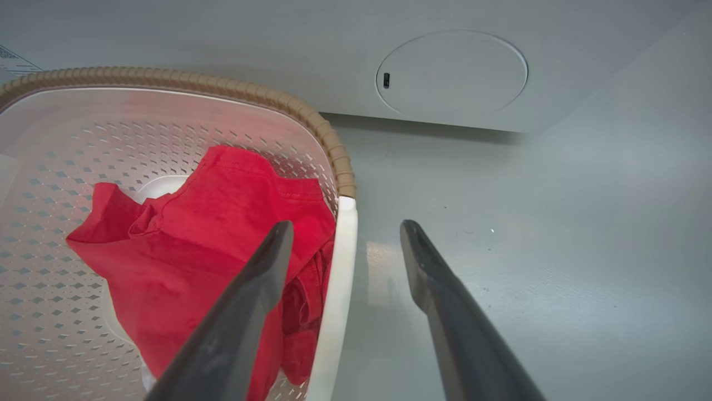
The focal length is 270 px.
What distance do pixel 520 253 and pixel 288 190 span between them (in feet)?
0.715

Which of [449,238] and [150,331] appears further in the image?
[449,238]

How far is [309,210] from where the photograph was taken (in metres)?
0.181

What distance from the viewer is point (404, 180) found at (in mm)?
282

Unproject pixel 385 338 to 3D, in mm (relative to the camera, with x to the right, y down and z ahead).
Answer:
(25, 99, 231)

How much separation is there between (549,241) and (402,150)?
166 millimetres

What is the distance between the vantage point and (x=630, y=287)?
23.6cm

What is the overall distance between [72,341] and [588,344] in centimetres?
42.6

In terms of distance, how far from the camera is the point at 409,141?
292mm

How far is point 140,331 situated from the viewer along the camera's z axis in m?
0.152

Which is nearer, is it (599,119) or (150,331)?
(150,331)

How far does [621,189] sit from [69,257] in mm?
512

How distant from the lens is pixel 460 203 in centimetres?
27.3

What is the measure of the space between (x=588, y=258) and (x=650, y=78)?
0.711ft

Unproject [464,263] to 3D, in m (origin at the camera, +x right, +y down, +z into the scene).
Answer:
(0.103, 0.039, 0.259)

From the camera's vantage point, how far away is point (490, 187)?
0.894 feet

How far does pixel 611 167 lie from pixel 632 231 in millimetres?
66

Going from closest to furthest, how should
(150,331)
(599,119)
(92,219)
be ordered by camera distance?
(150,331) → (92,219) → (599,119)

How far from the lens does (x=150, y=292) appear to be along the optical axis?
0.157 meters

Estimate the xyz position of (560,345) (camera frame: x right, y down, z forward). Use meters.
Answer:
(0.178, 0.108, 0.232)

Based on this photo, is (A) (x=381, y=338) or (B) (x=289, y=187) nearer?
(B) (x=289, y=187)

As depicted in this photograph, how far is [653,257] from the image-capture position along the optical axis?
23.9cm

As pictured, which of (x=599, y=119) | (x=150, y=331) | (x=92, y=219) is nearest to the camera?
(x=150, y=331)
